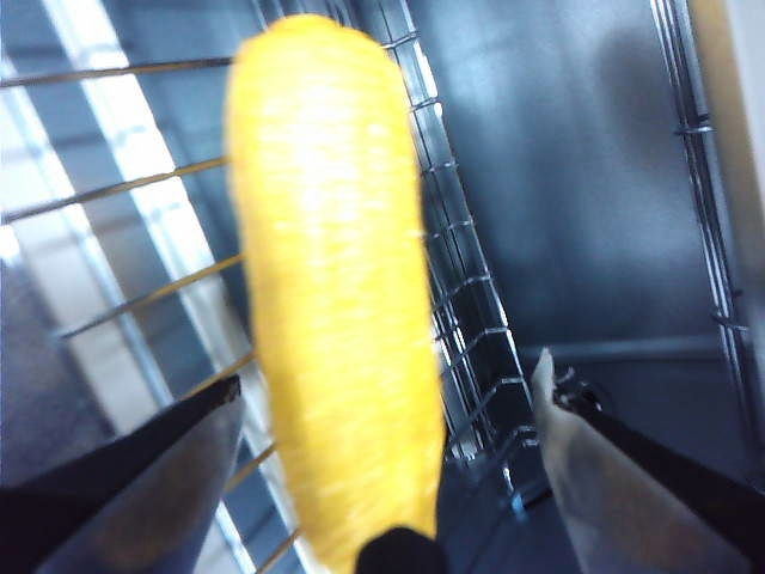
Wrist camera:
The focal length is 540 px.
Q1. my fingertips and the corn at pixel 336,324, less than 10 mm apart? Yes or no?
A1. No

